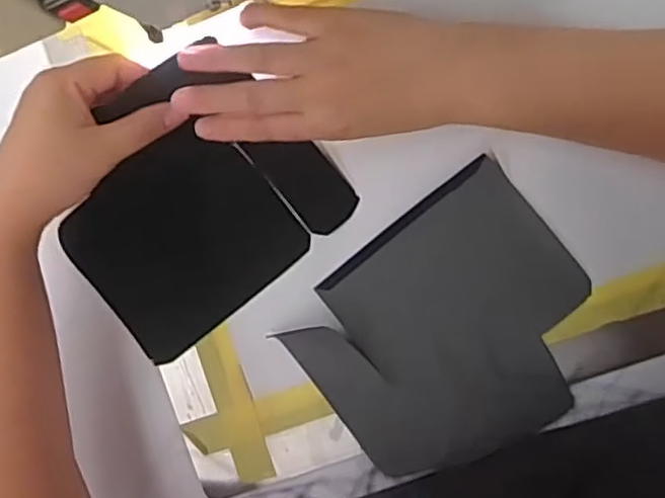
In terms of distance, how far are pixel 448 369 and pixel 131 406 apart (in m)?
0.208

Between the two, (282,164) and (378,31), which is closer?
(378,31)

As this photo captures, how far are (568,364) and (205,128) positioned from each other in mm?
256

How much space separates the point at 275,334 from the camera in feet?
1.429

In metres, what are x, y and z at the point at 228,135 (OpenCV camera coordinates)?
(-0.060, -0.066, 0.396)

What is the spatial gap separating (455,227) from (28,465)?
0.276 metres

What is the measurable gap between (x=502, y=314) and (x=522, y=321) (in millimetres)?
13

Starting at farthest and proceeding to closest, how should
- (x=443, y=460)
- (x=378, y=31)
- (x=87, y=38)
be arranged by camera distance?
(x=87, y=38) → (x=443, y=460) → (x=378, y=31)

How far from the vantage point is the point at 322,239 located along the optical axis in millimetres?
434

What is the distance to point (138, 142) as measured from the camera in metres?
0.397

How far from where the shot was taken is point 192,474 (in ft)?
1.450

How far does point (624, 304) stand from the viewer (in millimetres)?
405

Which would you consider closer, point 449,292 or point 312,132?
point 312,132

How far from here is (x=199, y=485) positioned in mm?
440

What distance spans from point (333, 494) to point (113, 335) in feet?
0.573

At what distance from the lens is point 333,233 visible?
0.433 m

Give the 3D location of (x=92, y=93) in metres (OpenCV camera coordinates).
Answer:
(-0.137, -0.089, 0.393)

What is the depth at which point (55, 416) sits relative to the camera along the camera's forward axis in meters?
0.404

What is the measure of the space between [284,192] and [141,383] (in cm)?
15.6

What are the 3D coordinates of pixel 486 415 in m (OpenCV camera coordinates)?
(0.092, 0.100, 0.412)

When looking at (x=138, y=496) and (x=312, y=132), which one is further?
(x=138, y=496)

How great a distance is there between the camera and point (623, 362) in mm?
410

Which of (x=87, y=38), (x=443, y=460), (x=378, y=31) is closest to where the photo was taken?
(x=378, y=31)
